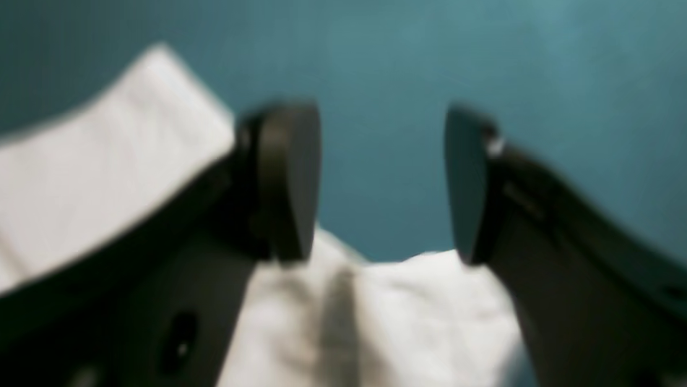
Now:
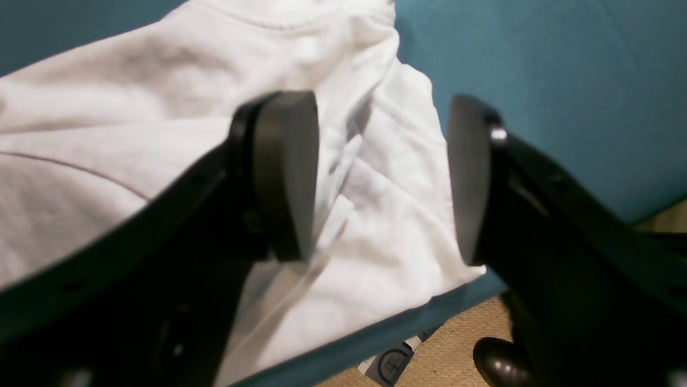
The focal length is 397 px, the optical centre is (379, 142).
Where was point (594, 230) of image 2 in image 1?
on the gripper
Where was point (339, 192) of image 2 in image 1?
out of view
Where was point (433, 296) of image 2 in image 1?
out of view
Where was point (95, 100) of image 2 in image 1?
hidden
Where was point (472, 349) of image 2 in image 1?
out of view
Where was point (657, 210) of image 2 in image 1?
out of view
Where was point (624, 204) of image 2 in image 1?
out of view
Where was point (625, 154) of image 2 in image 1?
out of view
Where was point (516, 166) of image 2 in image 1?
on the gripper
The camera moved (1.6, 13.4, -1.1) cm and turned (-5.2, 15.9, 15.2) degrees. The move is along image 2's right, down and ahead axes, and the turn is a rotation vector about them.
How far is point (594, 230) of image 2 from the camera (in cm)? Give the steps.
Same point in image 1: it moves with the camera, so can't triangulate
Estimated depth ~ 6.5 cm
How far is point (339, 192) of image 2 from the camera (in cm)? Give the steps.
Same point in image 1: out of view, so can't triangulate
Estimated depth ~ 18.1 cm
